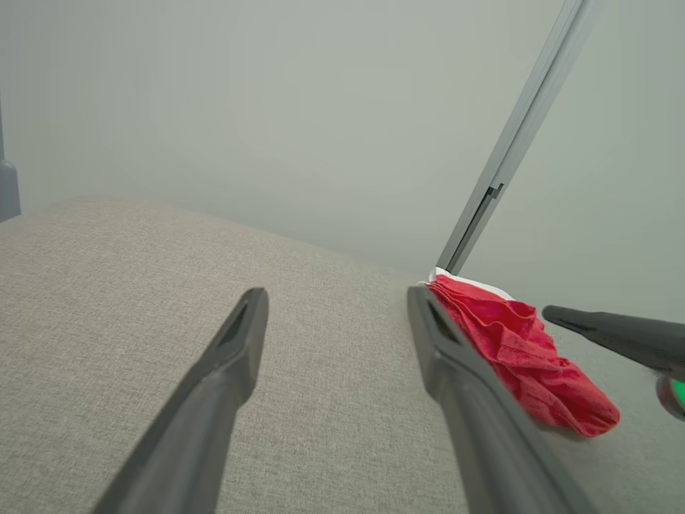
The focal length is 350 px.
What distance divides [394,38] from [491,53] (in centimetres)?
18.3

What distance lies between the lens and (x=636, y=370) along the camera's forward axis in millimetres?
446

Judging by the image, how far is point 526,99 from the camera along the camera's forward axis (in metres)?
0.696

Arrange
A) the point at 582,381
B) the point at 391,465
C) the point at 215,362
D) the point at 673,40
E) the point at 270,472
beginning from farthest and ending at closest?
the point at 673,40
the point at 582,381
the point at 391,465
the point at 270,472
the point at 215,362

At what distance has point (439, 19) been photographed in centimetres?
62.9

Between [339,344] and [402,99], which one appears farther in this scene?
[402,99]

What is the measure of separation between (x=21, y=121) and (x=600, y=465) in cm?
101.9

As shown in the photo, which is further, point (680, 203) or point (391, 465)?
point (680, 203)

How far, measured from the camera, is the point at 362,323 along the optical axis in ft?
1.133

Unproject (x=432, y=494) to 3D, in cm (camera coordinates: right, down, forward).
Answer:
(5.6, 14.9, 20.9)

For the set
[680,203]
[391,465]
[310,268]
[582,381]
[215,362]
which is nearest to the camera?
[215,362]

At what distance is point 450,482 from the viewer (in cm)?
21.9

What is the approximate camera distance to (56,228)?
0.351 meters

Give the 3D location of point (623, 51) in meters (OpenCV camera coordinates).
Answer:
(0.539, -0.395, 0.658)

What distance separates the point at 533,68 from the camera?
67.0 centimetres

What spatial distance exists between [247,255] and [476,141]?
0.547 metres

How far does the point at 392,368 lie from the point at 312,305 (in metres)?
0.102

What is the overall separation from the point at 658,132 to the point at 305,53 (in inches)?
28.98

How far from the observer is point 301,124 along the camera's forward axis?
0.693 m

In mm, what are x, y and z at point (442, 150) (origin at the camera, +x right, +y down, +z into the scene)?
(206, -218, 727)

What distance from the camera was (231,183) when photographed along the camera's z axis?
0.738m

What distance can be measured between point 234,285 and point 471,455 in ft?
0.998

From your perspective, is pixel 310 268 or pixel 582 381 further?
pixel 310 268
